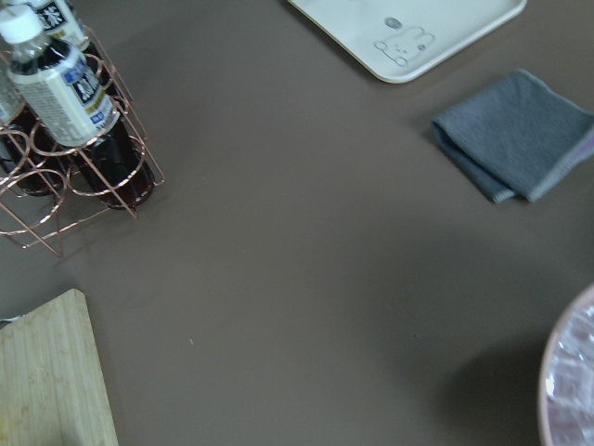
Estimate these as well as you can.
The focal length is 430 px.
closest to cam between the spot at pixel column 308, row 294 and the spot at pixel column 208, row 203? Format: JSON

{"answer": "spot at pixel column 308, row 294"}

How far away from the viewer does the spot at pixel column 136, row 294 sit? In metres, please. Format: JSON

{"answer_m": 0.443}

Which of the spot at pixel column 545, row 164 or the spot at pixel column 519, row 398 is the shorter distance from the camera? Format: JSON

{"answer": "spot at pixel column 519, row 398"}

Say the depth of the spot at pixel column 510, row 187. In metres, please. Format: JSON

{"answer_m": 0.404}

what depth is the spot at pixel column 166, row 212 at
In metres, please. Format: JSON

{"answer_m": 0.489}

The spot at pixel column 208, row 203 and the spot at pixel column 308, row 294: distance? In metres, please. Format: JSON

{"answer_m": 0.162}

